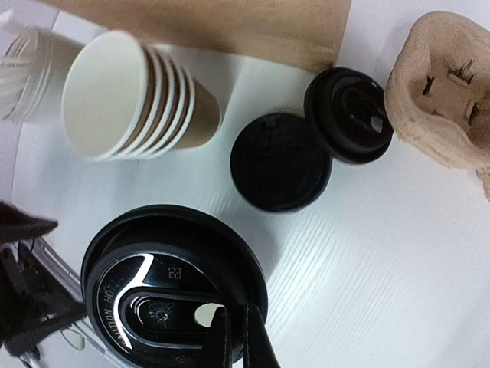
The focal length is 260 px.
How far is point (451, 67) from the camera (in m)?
0.153
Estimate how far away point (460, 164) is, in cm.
14.1
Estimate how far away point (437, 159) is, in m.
0.166
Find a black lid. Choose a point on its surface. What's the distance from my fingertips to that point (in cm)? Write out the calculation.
Where the fingertips would meet: pixel (237, 318), depth ≈ 9.3 cm
Black lid: pixel (281, 169), depth ≈ 22.0 cm
Ahead = object depth - fingertip depth = 22.0 - 9.3 = 12.7 cm
Right of the fingertips ≈ 3.6 cm
Down from the fingertips ≈ -6.5 cm
Straight-line distance = √(ahead² + right² + down²) = √(12.7² + 3.6² + (-6.5)²) = 14.7 cm
